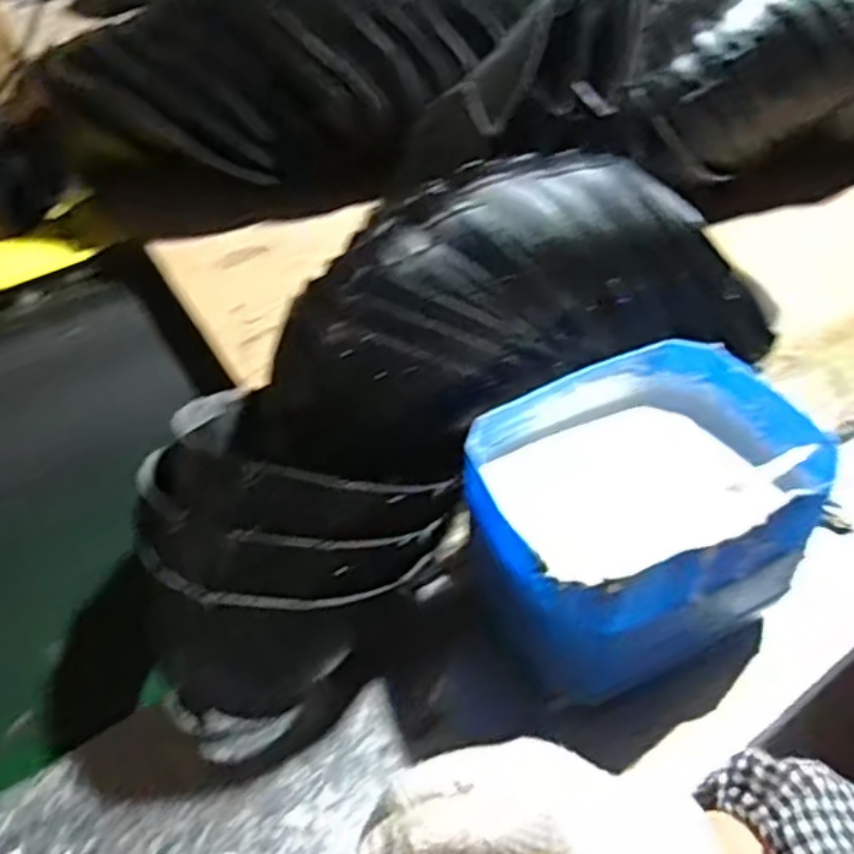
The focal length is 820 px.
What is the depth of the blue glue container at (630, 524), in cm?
50.1
